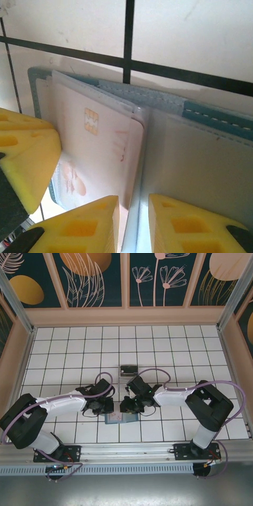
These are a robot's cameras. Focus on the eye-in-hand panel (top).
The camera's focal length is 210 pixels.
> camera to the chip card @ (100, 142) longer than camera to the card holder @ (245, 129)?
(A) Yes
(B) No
A
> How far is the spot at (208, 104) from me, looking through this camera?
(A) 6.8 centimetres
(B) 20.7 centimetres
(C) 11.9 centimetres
A
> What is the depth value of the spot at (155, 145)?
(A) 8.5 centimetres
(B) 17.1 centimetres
A
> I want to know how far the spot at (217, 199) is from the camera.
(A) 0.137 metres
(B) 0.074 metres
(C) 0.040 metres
B
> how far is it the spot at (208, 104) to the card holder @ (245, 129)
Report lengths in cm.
1.3 centimetres
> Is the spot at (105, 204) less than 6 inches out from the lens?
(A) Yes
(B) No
A
